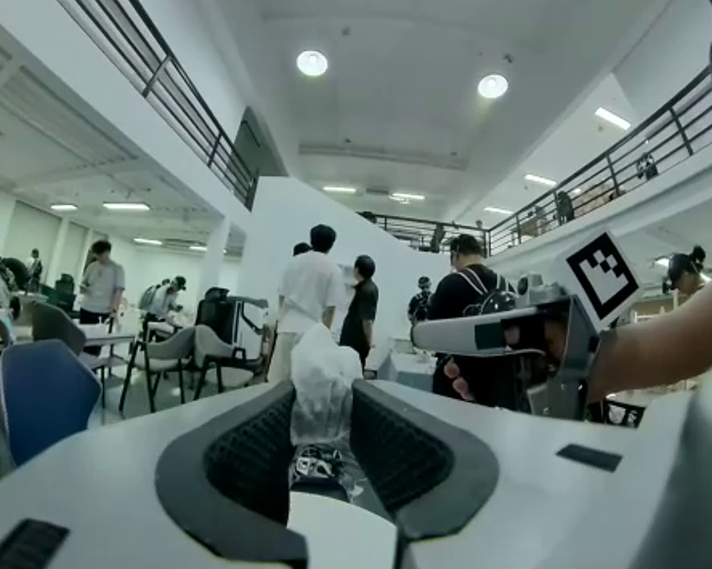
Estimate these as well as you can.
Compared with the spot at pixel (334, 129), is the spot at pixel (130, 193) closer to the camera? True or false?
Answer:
true
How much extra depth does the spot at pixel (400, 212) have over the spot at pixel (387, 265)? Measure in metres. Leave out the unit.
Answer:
4.95
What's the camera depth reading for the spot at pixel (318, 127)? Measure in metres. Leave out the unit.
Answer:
6.14
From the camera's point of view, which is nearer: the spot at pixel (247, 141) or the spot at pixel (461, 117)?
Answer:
spot at pixel (461, 117)
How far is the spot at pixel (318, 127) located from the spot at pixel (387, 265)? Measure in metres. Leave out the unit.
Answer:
4.68
